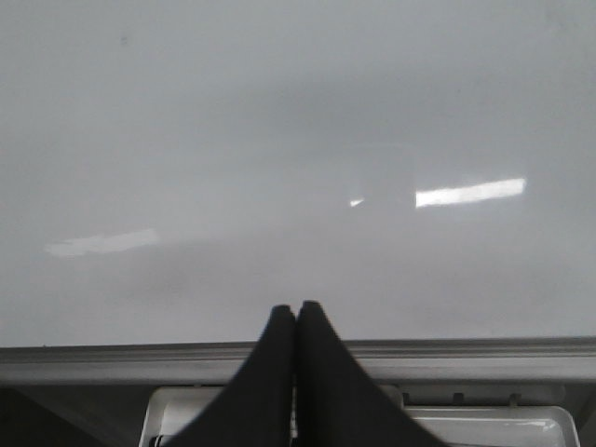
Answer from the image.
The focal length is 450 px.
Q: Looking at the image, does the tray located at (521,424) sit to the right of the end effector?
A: Yes.
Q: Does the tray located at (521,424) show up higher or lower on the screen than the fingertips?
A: Lower.
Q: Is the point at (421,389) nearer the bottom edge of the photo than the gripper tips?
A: Yes.
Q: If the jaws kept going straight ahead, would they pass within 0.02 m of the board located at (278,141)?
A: No.
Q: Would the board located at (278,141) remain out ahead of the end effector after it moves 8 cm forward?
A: Yes.
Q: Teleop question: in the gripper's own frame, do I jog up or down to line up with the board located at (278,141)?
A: Up.
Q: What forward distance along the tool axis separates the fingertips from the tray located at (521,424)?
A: ~0.151 m.
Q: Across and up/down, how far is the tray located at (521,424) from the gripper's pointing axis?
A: 0.157 m right; 0.182 m down.
